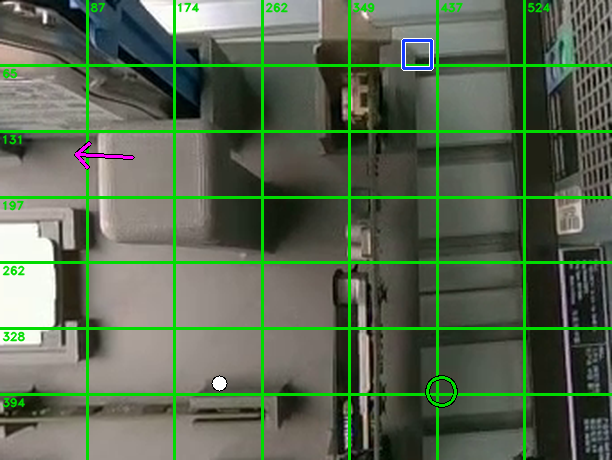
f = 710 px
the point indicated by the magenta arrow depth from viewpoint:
322mm
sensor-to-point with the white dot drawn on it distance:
310mm
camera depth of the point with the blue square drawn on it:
312mm
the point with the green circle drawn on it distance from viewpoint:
306mm
